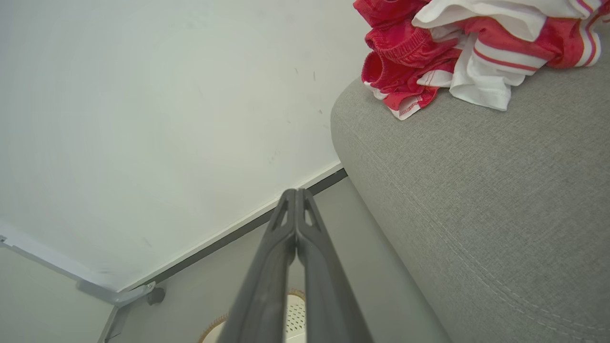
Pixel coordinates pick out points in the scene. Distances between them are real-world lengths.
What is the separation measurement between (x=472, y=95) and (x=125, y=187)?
34.60 inches

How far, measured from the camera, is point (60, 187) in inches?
26.22

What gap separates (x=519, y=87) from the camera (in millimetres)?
221

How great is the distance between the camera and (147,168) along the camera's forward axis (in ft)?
2.225

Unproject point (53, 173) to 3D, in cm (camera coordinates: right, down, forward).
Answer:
(-74.0, -4.8, 63.7)

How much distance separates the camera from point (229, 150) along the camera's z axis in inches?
27.19

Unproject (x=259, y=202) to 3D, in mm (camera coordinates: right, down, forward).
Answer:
(-163, 44, 819)

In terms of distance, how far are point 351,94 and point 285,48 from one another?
241 millimetres

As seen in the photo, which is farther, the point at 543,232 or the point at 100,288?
the point at 100,288

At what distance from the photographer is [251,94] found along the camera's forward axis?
0.609 metres

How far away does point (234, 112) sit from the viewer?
0.629 metres

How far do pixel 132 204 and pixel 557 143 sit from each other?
0.959 metres

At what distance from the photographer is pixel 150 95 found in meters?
0.569

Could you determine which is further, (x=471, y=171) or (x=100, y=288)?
(x=100, y=288)

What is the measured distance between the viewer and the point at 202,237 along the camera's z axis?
87.1cm

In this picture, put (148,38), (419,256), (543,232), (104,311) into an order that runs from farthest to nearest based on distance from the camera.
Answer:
(104,311)
(148,38)
(419,256)
(543,232)

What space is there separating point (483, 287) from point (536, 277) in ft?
0.123

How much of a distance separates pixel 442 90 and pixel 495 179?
0.489 feet

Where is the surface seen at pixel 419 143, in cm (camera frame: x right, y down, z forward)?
(13.5, -5.5, 27.0)

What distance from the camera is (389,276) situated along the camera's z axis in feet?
1.750

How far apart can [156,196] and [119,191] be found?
108 millimetres

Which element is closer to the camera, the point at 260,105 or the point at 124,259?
the point at 260,105

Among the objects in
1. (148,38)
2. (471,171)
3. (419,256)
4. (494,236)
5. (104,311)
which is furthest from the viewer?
(104,311)
